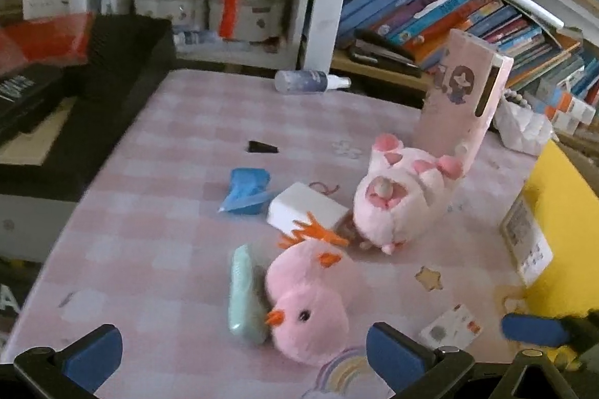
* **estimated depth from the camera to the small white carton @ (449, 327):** 24 cm
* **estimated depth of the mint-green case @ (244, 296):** 24 cm
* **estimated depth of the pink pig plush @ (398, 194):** 27 cm
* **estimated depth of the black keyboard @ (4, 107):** 33 cm
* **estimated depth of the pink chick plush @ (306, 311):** 21 cm
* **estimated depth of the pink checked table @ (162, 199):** 33 cm
